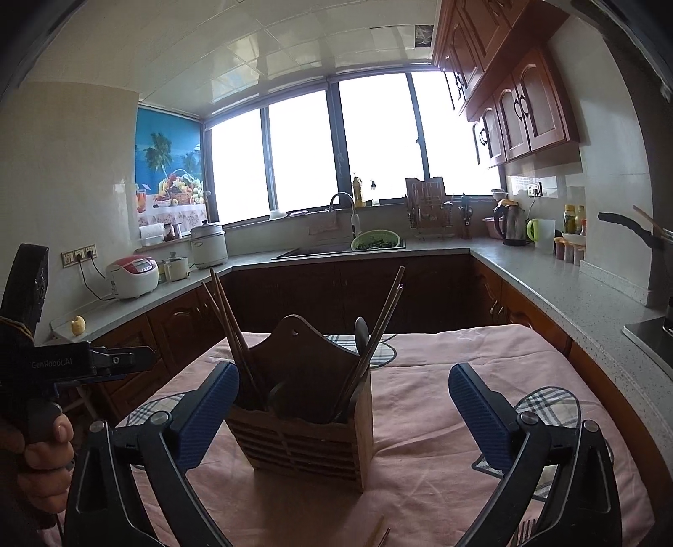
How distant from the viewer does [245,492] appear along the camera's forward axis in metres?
0.217

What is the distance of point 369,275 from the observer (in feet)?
4.630

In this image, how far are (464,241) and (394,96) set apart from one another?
4.498ft

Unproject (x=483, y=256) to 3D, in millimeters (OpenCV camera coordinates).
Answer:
(634, -141, 1030)

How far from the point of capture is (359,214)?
1.847m

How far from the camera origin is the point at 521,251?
3.382 ft

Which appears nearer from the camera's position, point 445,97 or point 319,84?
point 445,97

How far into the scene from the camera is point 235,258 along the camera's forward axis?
1.908m

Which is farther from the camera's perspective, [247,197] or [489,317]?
[247,197]

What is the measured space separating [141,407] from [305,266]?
3.891ft

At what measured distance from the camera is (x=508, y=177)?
5.388 feet

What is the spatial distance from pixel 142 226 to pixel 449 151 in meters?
2.378

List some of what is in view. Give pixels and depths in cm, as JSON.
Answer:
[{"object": "holder", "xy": [302, 425], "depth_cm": 20.0}]

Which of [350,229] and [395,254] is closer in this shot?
[395,254]

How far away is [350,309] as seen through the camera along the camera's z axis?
1495 mm

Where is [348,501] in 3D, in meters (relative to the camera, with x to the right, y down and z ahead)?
(0.008, 0.227, 0.206)

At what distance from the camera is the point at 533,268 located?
0.747 metres

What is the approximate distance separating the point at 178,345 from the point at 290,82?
7.367ft
